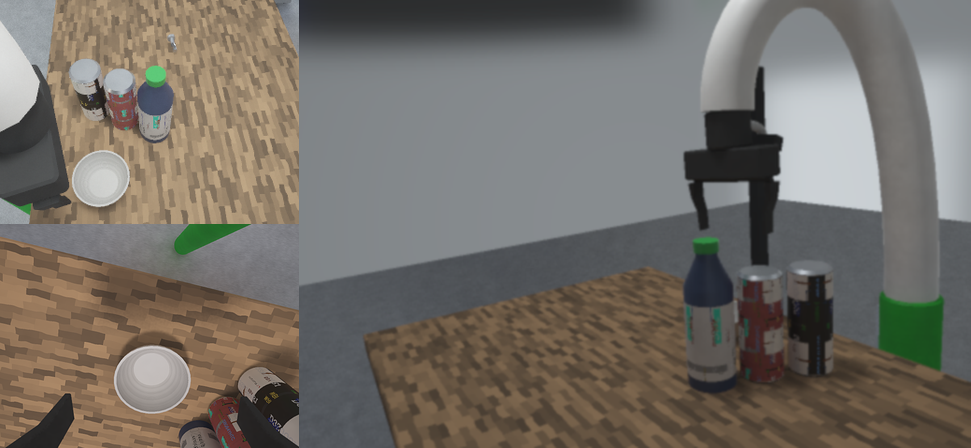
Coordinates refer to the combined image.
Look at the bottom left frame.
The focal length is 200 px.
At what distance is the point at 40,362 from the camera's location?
0.278 meters

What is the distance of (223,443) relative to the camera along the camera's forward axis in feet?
0.798

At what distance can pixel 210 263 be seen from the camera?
39.00 inches

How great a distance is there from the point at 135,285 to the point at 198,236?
42.0 centimetres

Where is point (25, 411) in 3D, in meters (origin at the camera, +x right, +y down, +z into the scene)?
(-0.194, 0.118, 0.302)

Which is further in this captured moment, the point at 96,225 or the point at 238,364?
the point at 96,225

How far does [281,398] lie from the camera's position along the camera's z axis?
216 millimetres

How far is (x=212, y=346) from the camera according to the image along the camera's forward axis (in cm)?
27.5

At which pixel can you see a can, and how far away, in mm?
[229,429], 243 mm

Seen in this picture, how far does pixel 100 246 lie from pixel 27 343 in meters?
0.824

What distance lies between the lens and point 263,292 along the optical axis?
1040mm

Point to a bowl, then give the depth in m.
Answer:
[152, 379], 0.284 m

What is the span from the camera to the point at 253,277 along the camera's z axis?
3.329 feet

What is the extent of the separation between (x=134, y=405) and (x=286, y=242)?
3.681 ft

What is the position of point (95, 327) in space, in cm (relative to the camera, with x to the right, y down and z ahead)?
(-7.3, -1.2, 26.3)

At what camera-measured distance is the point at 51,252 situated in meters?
0.234

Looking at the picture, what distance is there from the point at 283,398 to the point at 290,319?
4.31 inches
